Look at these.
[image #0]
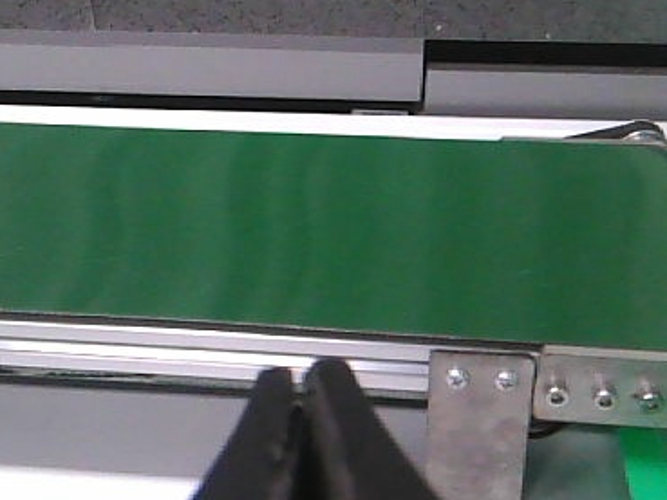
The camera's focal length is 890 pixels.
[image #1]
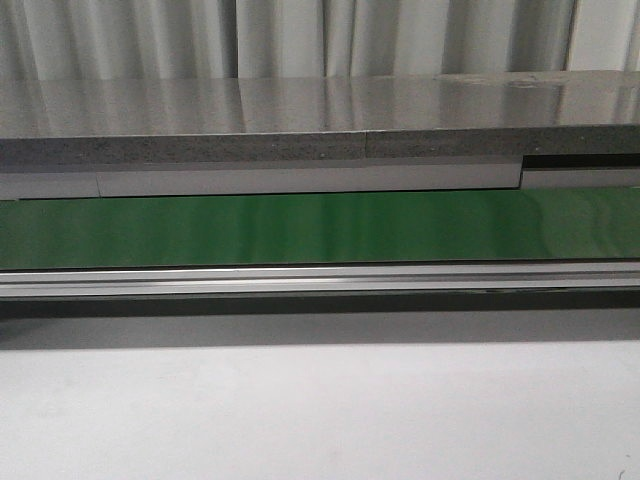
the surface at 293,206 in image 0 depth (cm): 36.7
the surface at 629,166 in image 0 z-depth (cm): 39.7
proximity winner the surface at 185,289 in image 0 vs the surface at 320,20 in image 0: surface at 185,289 in image 0
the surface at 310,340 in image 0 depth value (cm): 29.7
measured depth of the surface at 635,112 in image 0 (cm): 60.7
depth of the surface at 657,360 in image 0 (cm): 28.6
